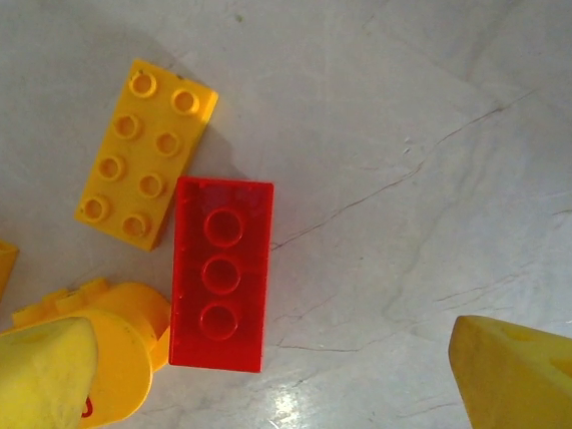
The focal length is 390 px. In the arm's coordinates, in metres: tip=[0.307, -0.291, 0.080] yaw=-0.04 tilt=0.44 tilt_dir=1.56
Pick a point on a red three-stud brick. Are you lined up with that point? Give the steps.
Red three-stud brick: at (219, 274)
Spot straight below the gripper: (272, 295)
Offset right in the image ≈ -0.018 m
Offset up in the image ≈ 0.006 m
Image right, in the arm's axes = (cos(yaw), sin(yaw)) = (cos(-0.04), sin(-0.04)) = (0.999, -0.040)
Image up, in the arm's axes = (-sin(yaw), cos(yaw)) = (0.040, 0.999)
Move = offset right × image right + offset up × image up = -0.018 × (0.999, -0.040) + 0.006 × (0.040, 0.999) = (-0.018, 0.007) m
New position = tip + move = (0.307, -0.291) + (-0.018, 0.007) = (0.289, -0.284) m
Length of the move = √((-0.018)² + 0.007²) = 0.019 m
Lined up (within 0.02 m)? 0.019 < 0.02, so yes
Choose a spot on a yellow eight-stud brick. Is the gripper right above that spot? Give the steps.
Yellow eight-stud brick: at (147, 153)
Spot straight below the gripper: (272, 295)
Offset right in the image ≈ -0.045 m
Offset up in the image ≈ 0.047 m
Image right, in the arm's axes = (cos(yaw), sin(yaw)) = (cos(-0.04), sin(-0.04)) = (0.999, -0.040)
Image up, in the arm's axes = (-sin(yaw), cos(yaw)) = (0.040, 0.999)
Move = offset right × image right + offset up × image up = -0.045 × (0.999, -0.040) + 0.047 × (0.040, 0.999) = (-0.043, 0.049) m
New position = tip + move = (0.307, -0.291) + (-0.043, 0.049) = (0.264, -0.242) m
Length of the move = √((-0.043)² + 0.049²) = 0.065 m
Lined up (within 0.02 m)? 0.065 ≥ 0.02, so no
